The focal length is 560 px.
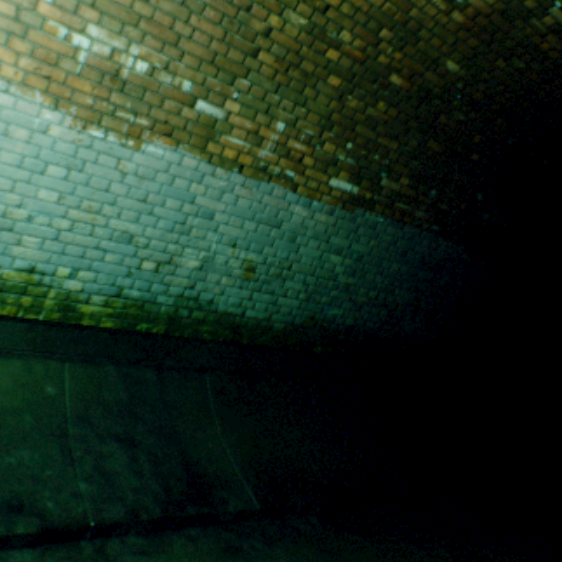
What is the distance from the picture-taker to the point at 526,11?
441cm

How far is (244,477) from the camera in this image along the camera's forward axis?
4579 millimetres

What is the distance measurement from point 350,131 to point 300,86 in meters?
0.75

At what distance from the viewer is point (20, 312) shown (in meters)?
4.31

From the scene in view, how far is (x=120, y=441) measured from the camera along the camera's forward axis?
4302mm

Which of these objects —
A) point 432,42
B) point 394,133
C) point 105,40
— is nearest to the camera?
point 105,40

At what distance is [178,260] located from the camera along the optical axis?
15.8ft

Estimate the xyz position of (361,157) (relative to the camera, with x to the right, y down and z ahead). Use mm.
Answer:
(790, -1231, 5312)

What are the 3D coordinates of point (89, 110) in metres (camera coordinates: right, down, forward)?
(-1.36, -1.23, 3.90)

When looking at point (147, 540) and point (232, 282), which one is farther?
point (232, 282)

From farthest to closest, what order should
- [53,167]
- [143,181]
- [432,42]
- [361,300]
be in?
[361,300], [432,42], [143,181], [53,167]

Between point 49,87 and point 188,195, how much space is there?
1338 mm

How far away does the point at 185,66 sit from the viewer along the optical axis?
4.06 meters

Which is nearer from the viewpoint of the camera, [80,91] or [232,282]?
[80,91]

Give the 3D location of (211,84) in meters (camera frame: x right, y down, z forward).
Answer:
(-0.54, -1.56, 4.23)

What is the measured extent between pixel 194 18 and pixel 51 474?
324 cm

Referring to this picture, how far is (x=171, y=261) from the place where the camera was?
188 inches

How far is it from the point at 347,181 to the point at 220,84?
66.4 inches

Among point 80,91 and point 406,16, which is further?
point 406,16

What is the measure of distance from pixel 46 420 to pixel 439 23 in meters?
4.36

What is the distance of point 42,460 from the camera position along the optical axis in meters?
3.84

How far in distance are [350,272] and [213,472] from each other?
2489 millimetres

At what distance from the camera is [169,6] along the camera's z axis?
377 centimetres
